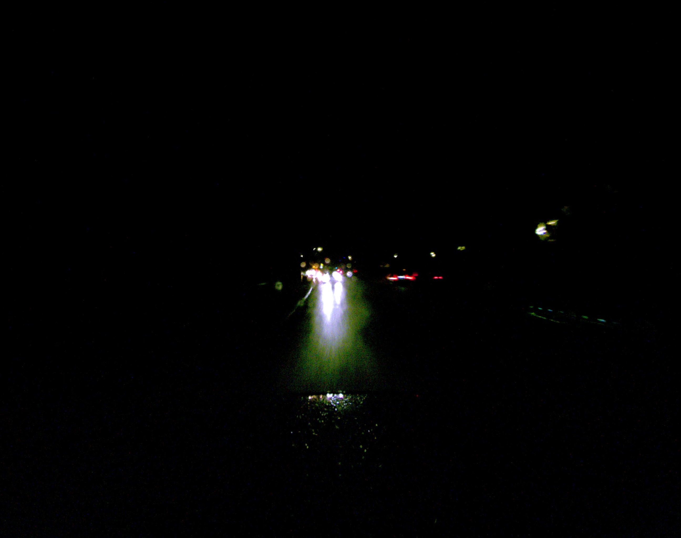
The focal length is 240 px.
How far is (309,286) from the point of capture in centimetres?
2202

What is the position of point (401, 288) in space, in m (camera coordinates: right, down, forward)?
(4.99, 1.37, 20.17)

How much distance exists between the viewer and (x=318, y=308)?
10592 mm

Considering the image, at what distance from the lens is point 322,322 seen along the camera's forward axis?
7.75 meters

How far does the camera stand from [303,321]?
804 cm

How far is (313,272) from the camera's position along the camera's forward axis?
70.0 meters

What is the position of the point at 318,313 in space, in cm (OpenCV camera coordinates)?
(-90, 161, 917)

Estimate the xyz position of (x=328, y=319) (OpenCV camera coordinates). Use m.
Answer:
(-0.47, 1.62, 8.11)

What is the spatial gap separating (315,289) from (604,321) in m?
17.3

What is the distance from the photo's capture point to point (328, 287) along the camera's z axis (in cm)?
2265

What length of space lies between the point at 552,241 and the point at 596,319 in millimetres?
39454

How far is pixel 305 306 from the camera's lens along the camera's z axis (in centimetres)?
1112

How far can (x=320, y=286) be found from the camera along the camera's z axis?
23802 mm

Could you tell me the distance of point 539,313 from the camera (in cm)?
815
